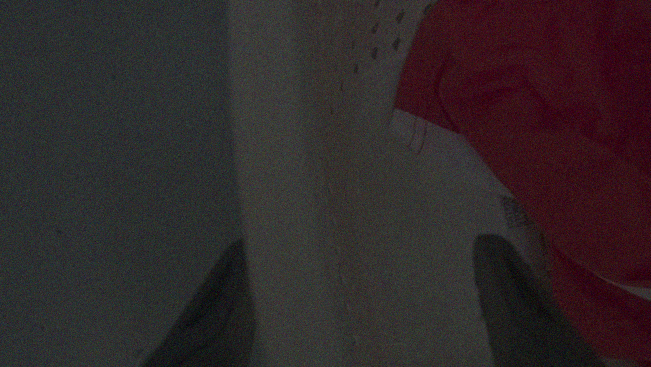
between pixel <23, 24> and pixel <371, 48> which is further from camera pixel <23, 24>
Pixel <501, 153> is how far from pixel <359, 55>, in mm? about 70 millimeters
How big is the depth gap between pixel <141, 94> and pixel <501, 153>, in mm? about 42 millimeters
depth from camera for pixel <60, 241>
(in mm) about 241 millimeters
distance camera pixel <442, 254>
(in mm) about 230 millimeters
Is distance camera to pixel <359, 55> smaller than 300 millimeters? yep
